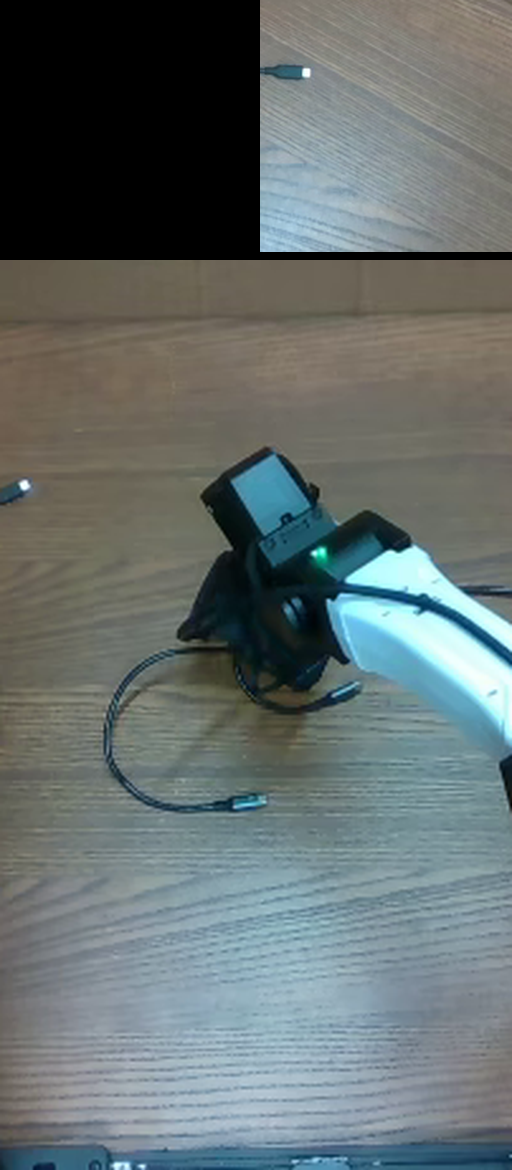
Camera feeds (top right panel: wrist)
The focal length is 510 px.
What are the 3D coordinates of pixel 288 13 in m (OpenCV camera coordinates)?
(-0.091, -0.107, 0.477)

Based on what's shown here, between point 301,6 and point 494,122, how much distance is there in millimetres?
221

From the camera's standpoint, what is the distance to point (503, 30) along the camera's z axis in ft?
1.885

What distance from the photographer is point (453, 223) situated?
0.506 meters

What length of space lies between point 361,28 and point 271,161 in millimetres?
159

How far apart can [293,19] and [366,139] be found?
0.434 feet

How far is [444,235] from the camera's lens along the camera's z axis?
1.638 feet

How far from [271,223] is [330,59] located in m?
0.164

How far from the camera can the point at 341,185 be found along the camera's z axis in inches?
18.34

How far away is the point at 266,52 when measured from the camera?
460 millimetres

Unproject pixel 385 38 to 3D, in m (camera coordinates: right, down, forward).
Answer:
(-0.003, -0.085, 0.515)

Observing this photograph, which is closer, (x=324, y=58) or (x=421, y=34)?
(x=324, y=58)

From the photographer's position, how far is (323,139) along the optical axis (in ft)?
1.533

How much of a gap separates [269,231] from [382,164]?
0.123 meters

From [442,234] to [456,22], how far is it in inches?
8.35

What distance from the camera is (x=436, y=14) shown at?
54.5cm

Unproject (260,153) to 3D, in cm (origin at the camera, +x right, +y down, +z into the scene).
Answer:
(-11.0, 2.4, 43.9)

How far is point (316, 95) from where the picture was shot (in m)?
0.473

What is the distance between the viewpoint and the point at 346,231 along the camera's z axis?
0.459m

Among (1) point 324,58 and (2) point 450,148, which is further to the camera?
(2) point 450,148
